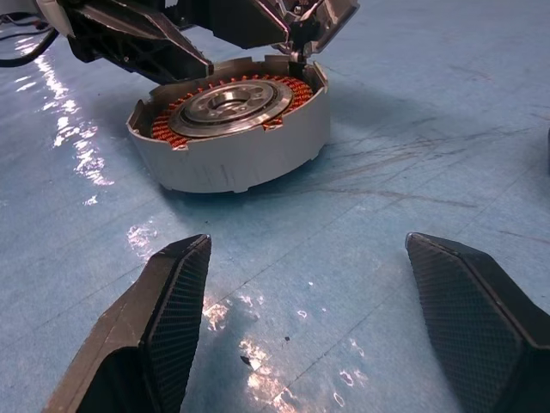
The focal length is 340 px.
1. I'd like the distance from the camera to pixel (406,142).
a: 40 millimetres
b: 162 millimetres
c: 81 millimetres
b
2. Compare the depth of pixel (99,48) and pixel (375,270). Which is farther?
a: pixel (99,48)
b: pixel (375,270)
a
3. Who's farther from the camera here, pixel (368,301) or pixel (263,169)?
a: pixel (368,301)
b: pixel (263,169)
b
